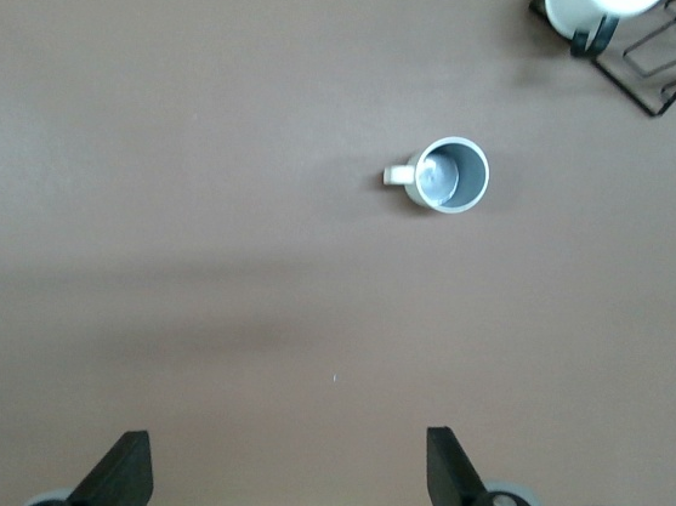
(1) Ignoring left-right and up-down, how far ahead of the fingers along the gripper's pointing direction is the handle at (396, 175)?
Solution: 40.1 cm forward.
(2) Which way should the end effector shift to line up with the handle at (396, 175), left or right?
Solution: Should be right.
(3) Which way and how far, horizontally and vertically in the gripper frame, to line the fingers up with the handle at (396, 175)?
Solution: Shift 10.1 cm right and 11.9 cm up.
